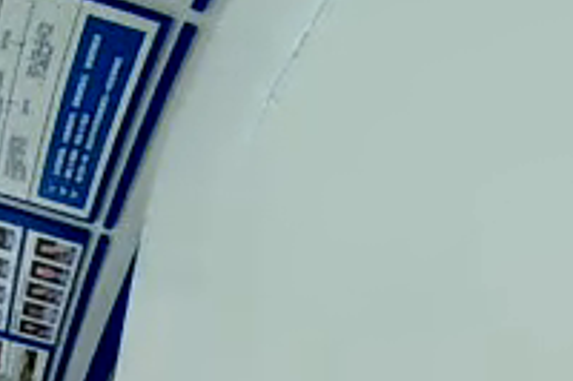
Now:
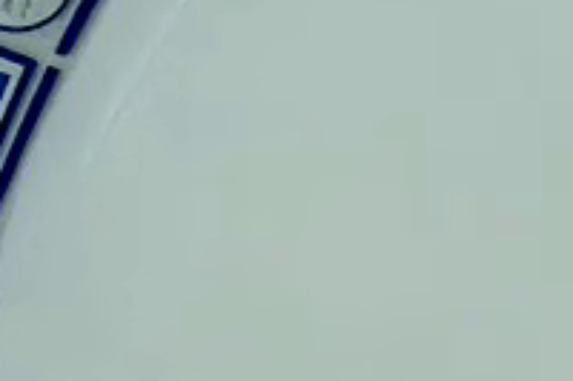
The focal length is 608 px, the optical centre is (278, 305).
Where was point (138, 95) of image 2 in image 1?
[323, 31]
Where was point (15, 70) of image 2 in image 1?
[150, 26]
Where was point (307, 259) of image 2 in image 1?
out of view
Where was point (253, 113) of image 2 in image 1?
[527, 32]
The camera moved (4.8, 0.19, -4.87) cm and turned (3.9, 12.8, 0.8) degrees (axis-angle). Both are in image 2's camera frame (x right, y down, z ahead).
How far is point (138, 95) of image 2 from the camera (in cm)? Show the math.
Same point in image 1: (323, 31)
Lens distortion: too large to triangulate
Depth by eye ≈ 43.9 cm
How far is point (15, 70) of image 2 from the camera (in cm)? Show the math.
Same point in image 1: (150, 26)
Lens distortion: too large to triangulate
Depth by eye ≈ 207.7 cm
